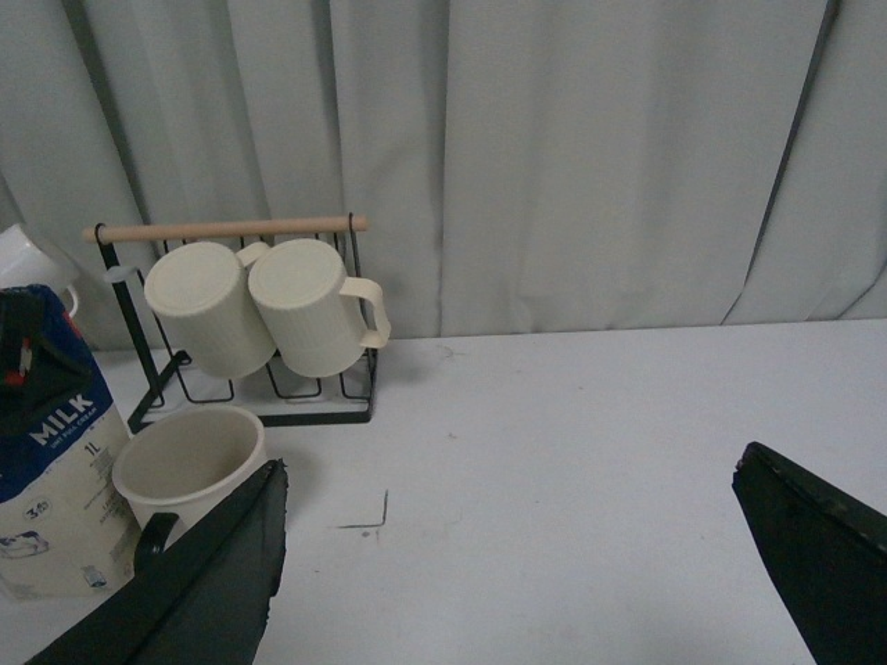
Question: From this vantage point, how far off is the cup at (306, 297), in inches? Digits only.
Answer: 16.3

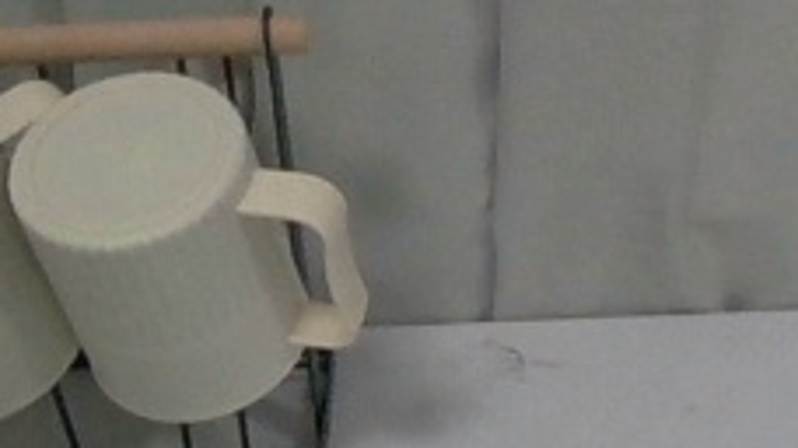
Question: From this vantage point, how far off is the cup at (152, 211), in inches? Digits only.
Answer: 16.4

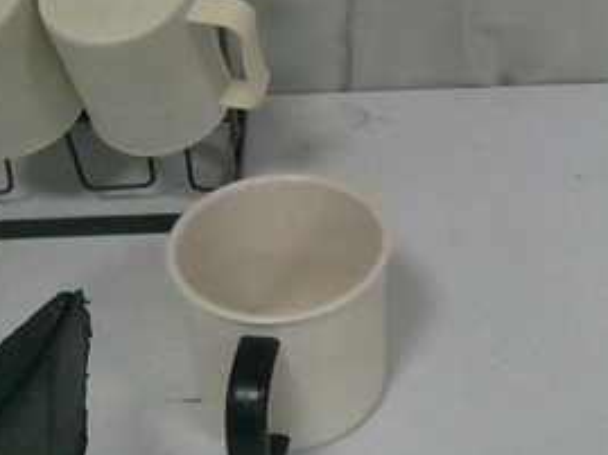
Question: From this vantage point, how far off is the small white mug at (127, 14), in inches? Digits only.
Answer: 16.5

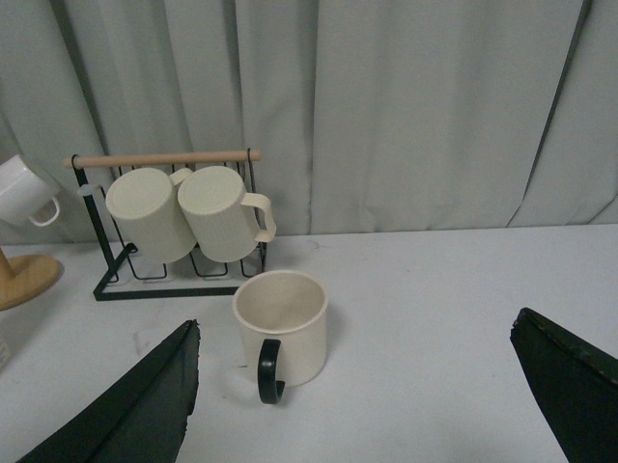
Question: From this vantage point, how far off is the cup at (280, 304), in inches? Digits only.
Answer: 17.3

